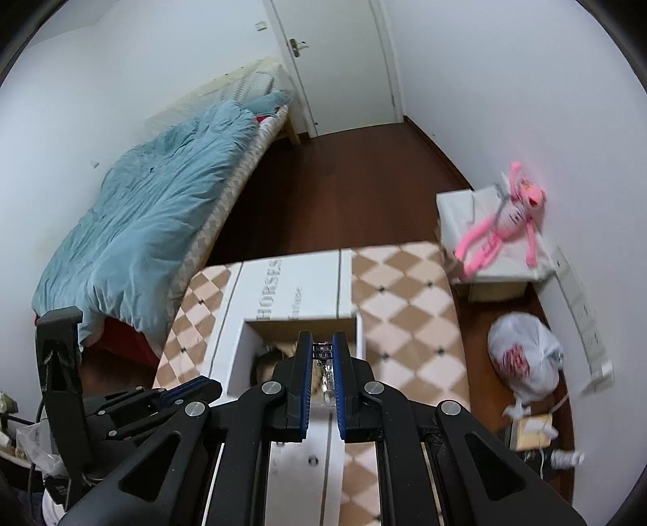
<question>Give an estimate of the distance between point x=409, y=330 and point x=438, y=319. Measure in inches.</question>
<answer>2.0 inches</answer>
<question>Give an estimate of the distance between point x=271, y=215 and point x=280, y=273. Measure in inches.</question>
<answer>41.1 inches</answer>
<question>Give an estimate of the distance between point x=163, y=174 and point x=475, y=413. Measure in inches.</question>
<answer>64.3 inches</answer>
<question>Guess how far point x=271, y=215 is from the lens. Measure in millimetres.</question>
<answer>1458 millimetres</answer>
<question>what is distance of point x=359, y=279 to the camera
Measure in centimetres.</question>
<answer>44.6 centimetres</answer>
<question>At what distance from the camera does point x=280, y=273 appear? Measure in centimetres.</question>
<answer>50.3 centimetres</answer>
